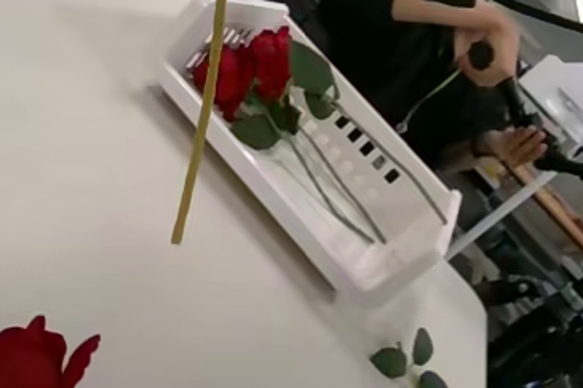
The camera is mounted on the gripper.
Would the red flower seen at (270, 53) make it through a 2 cm-wide passage? Return JSON.
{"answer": false}
Give me the depth of the red flower seen at (270, 53). (Unit: centimetres) Round it. Return JSON.
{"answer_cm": 74}
How big is the red flower seen at (270, 53) along its longest side? (Unit: centimetres) Round it. Return JSON.
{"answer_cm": 8}
